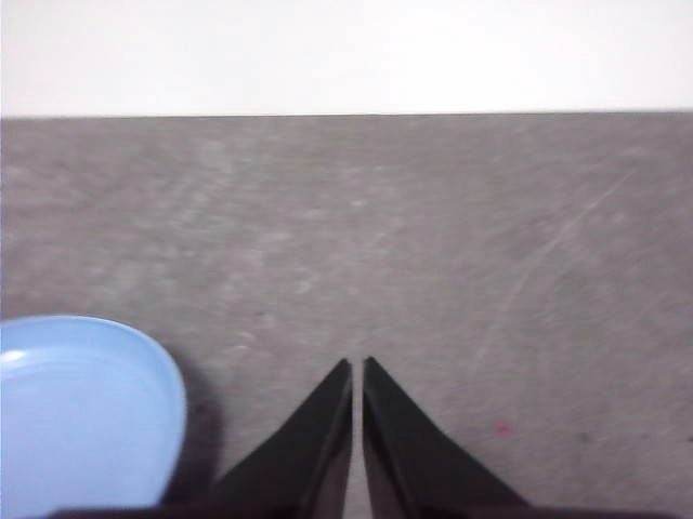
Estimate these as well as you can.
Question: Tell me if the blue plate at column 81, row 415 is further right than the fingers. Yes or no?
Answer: no

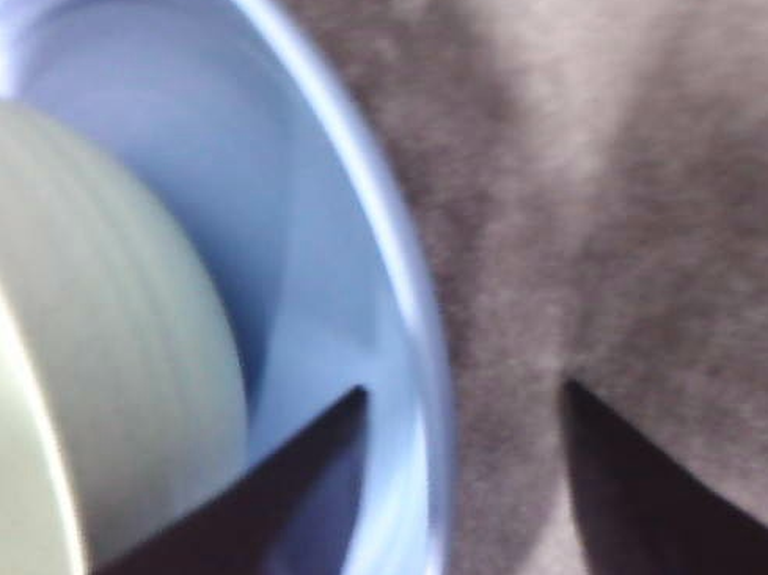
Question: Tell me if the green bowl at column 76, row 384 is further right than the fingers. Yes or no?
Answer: no

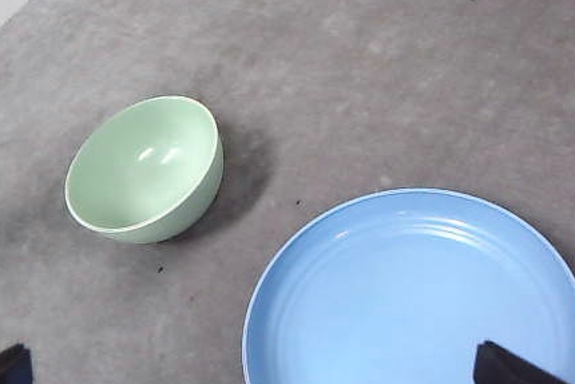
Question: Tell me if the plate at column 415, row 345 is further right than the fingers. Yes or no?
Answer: yes

